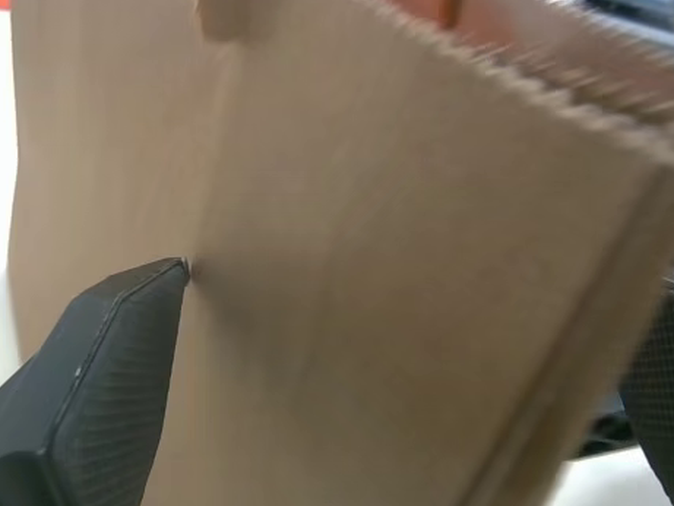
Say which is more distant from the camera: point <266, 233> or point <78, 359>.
point <266, 233>
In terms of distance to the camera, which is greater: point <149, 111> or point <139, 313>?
point <149, 111>
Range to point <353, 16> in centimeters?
6.7
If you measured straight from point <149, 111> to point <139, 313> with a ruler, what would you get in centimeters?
4.6
